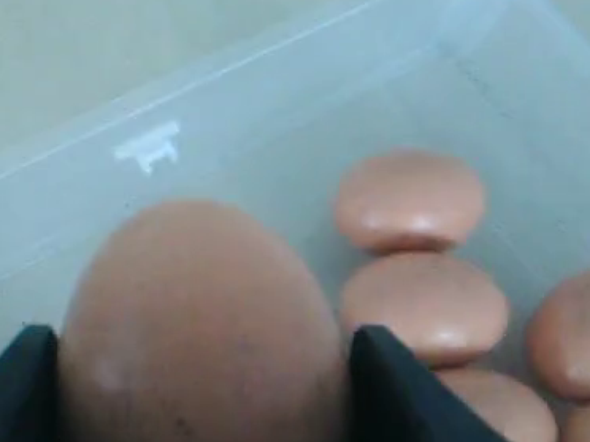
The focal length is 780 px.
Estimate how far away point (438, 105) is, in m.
0.359
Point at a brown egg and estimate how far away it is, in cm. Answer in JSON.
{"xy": [203, 349], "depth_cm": 9.9}
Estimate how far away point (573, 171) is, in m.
0.335
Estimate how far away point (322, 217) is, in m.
0.326
